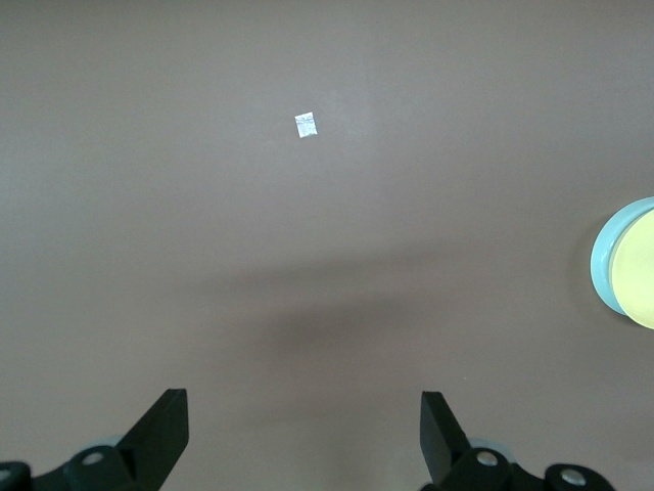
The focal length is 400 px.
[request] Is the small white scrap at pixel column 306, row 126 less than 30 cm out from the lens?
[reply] no
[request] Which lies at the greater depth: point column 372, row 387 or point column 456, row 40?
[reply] point column 372, row 387
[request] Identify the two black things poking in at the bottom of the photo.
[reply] They are the fingers of the gripper.
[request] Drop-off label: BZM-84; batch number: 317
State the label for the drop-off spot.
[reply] The drop-off label is BZM-84.
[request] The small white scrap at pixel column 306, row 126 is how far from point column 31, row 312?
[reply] 48.2 cm
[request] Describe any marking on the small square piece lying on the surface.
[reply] It has faint, thin dark markings on it, too small to read.
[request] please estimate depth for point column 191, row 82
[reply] 52.3 cm
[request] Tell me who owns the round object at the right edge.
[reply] I can't tell who owns it from the photo.
